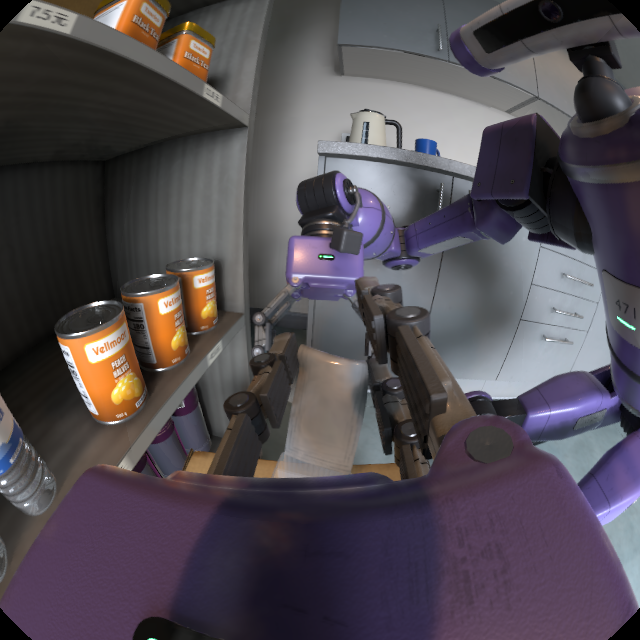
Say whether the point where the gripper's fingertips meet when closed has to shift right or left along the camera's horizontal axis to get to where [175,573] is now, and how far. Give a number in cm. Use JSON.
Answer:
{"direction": "left", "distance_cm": 2.2}

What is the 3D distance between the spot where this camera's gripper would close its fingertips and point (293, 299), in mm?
205

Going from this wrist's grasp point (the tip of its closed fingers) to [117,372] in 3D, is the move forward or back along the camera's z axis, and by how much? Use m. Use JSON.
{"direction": "forward", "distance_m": 0.057}

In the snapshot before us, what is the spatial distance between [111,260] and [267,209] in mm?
948

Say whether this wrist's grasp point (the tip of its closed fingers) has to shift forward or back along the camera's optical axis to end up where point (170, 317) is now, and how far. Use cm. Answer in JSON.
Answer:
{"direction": "forward", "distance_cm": 15.0}

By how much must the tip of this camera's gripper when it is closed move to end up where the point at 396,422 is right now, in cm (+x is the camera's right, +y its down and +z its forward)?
(3.1, 2.7, -3.4)

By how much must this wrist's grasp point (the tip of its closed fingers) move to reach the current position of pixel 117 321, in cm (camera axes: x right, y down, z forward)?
(-20.3, -1.9, 5.4)

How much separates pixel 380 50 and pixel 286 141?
0.68 m

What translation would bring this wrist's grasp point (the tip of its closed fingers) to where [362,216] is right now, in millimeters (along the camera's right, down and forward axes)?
(61, -181, 232)

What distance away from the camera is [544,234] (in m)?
0.32

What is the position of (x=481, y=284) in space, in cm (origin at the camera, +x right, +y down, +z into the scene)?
(54.5, -12.0, 75.4)

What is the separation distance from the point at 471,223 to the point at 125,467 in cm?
58.7

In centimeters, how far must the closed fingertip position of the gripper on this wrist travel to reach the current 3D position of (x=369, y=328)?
4.5

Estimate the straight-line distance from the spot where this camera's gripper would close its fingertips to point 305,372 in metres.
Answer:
0.02

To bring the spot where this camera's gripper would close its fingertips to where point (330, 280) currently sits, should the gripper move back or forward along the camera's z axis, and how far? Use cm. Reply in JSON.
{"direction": "forward", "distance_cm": 14.0}

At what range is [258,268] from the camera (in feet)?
4.71

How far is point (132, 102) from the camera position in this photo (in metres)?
0.17

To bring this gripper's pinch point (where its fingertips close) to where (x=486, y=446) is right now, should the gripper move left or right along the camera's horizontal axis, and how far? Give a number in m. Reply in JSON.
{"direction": "right", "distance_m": 0.019}

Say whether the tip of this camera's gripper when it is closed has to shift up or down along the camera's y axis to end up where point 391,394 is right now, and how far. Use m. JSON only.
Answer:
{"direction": "down", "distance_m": 0.019}

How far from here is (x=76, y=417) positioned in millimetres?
197
